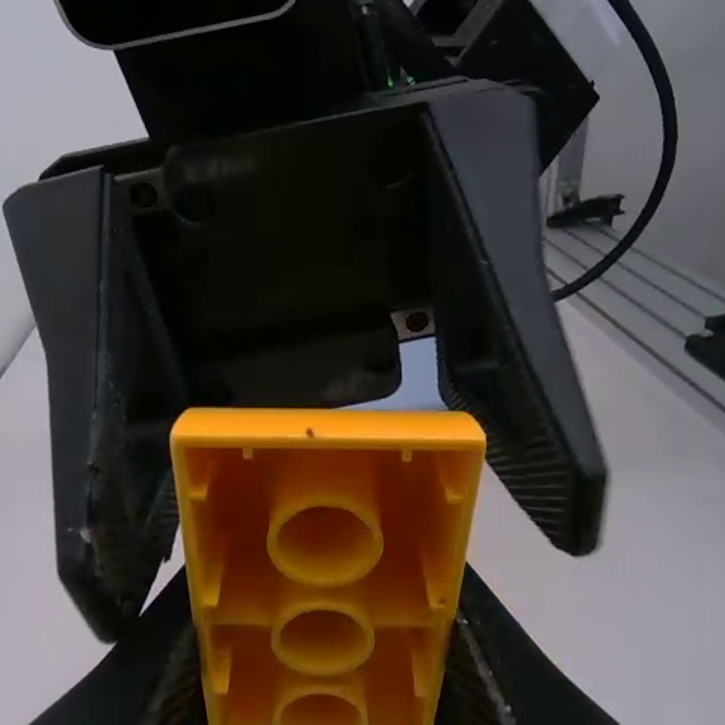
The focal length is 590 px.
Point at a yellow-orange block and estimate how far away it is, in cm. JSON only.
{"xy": [327, 517], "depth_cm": 7.2}
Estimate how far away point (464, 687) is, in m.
0.07
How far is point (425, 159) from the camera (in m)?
0.11
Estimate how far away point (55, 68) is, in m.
0.79
